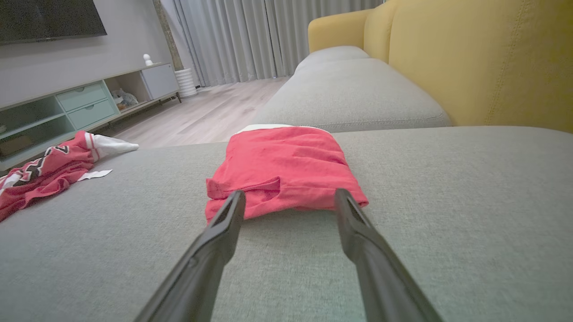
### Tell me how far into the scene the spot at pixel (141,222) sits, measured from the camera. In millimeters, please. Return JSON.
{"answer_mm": 260}

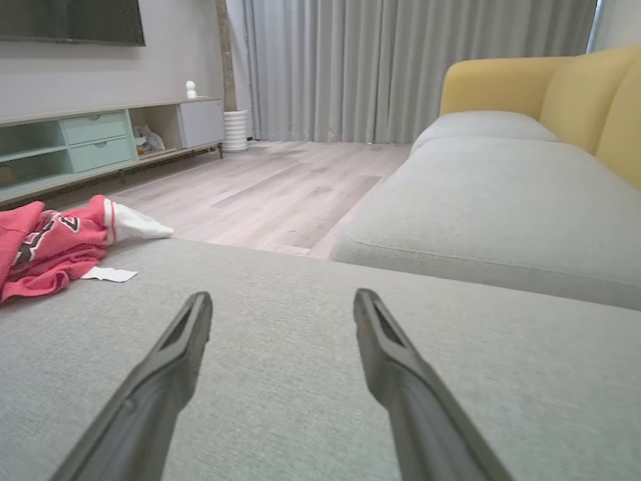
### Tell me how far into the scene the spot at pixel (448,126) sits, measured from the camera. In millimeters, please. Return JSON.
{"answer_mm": 1830}

